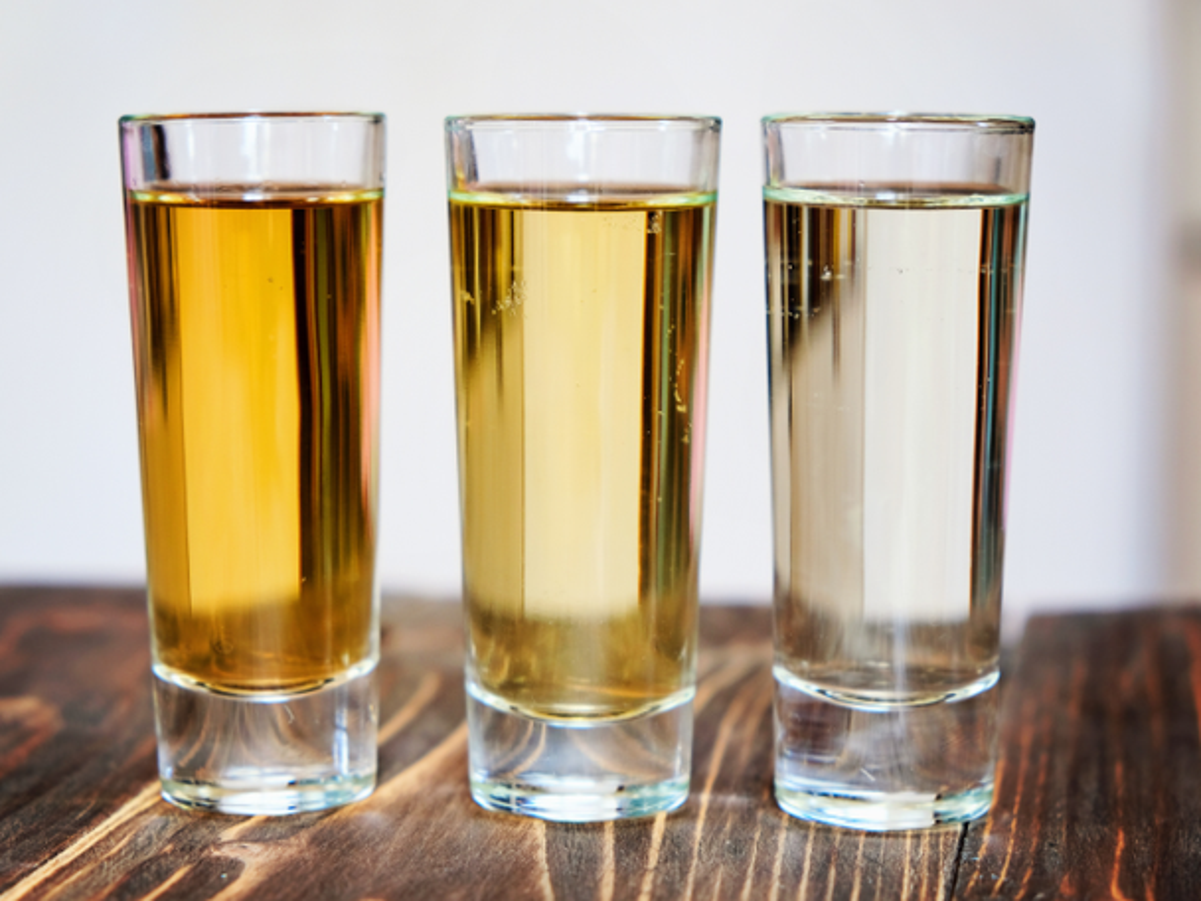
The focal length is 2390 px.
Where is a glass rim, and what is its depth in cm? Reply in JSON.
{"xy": [585, 119], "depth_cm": 33.8}
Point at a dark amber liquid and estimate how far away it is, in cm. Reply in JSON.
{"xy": [257, 433], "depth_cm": 34.8}
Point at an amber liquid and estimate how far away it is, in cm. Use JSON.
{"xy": [581, 445], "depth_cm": 34.5}
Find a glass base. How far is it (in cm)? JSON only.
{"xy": [265, 745], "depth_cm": 35.6}
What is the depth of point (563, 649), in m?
0.348
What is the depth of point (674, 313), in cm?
34.5
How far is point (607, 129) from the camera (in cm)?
33.9
